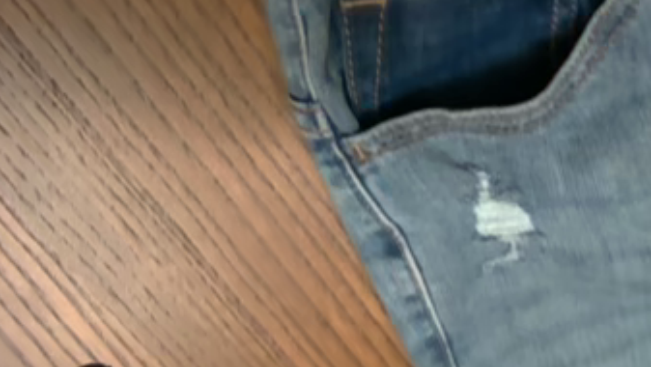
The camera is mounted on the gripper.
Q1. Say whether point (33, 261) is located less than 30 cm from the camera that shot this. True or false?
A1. True

